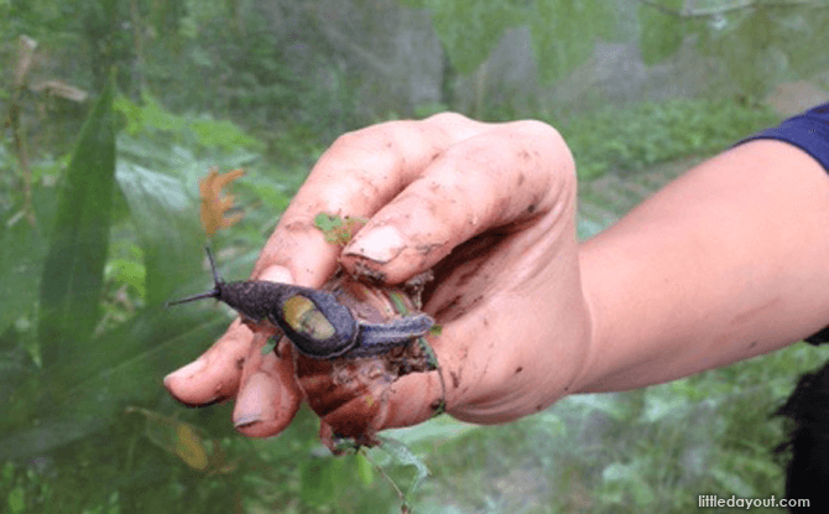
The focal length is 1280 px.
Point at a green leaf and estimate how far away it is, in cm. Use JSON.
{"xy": [78, 240], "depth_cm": 75.4}
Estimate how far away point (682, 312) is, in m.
0.699
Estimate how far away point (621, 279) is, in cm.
69.2
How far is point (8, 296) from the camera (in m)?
0.742
